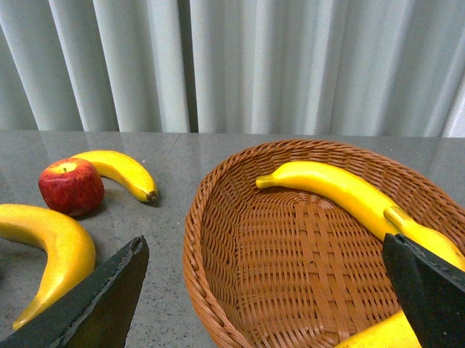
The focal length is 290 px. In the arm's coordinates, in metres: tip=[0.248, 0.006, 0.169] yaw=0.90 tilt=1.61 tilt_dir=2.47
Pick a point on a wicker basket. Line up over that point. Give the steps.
Wicker basket: pixel (219, 218)
Where the gripper would land: below the picture
Gap right in the picture ≈ -0.027 m
Gap up in the picture ≈ 0.175 m
Picture right, in the arm's axes = (cos(yaw), sin(yaw)) = (cos(0.90), sin(0.90)) = (0.622, 0.783)
Picture up, in the arm's axes = (-sin(yaw), cos(yaw)) = (-0.783, 0.622)
Move = gap right × picture right + gap up × picture up = -0.027 × (0.622, 0.783) + 0.175 × (-0.783, 0.622) = (-0.154, 0.088) m
Target = tip + move = (0.248, 0.006) + (-0.154, 0.088) = (0.094, 0.094) m
Length of the move = √((-0.154)² + 0.088²) = 0.177 m
Lined up before moving (within 0.02 m)? 0.177 ≥ 0.02, so no
